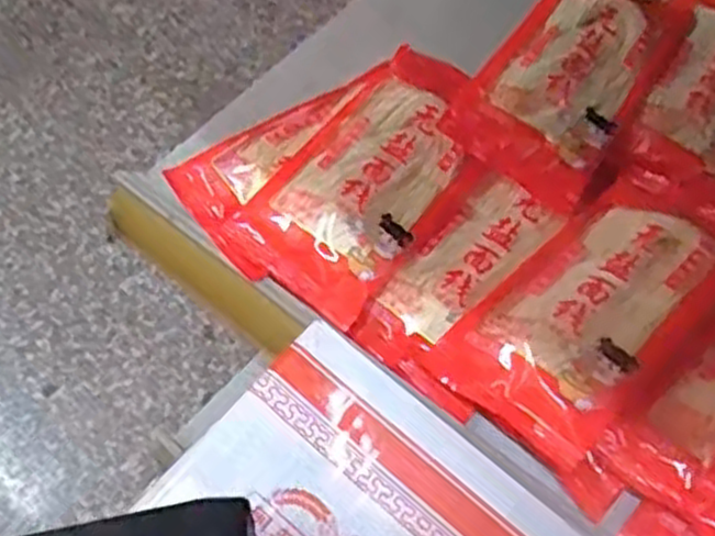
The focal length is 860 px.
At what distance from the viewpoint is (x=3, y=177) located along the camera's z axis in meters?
1.061

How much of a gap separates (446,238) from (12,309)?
2.316 ft

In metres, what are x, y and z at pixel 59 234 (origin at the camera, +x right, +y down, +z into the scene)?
(-0.349, -0.039, 1.014)

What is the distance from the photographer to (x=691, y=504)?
35.3 cm

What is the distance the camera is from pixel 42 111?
3.630 feet

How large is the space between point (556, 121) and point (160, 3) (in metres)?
0.867

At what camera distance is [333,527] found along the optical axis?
300 mm

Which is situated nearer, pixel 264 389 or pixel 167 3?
pixel 264 389

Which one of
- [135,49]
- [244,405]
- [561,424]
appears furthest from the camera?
[135,49]

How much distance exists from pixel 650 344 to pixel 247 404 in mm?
177

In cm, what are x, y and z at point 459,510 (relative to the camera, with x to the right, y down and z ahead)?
(3.6, 8.6, 30.6)

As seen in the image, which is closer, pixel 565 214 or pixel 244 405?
pixel 244 405

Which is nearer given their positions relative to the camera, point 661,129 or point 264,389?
point 264,389

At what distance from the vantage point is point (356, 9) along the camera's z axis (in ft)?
1.770

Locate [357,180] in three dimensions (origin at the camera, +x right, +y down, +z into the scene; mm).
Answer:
(0, -43, 423)

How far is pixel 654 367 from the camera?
0.369m

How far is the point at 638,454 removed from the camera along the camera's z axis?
0.362 meters

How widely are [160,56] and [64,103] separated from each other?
138 millimetres

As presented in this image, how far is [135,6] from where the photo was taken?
3.876 ft

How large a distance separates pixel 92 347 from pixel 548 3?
0.663 meters

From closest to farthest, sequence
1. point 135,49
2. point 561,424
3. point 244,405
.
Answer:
point 244,405, point 561,424, point 135,49

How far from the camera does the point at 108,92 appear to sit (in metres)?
1.118

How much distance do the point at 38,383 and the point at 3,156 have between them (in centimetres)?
31.5
